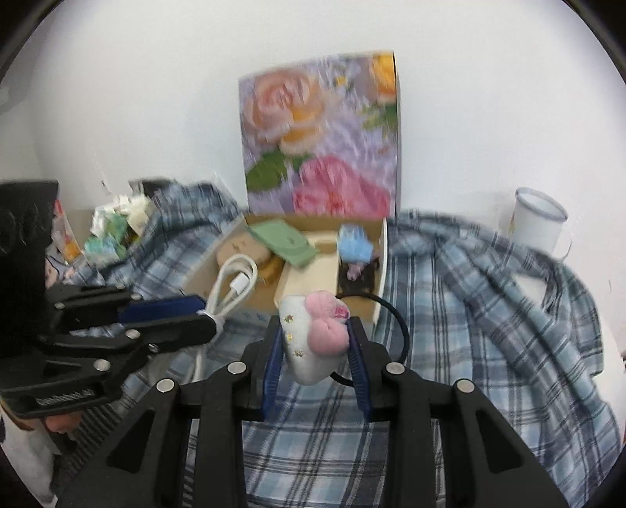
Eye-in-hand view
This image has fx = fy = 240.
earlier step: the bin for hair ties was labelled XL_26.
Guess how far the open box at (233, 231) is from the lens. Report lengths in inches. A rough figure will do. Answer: 15
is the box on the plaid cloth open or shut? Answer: open
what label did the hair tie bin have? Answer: XL_26
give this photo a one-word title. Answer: gripping
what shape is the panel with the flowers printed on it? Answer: it's a rectangle, taller than it is wide.
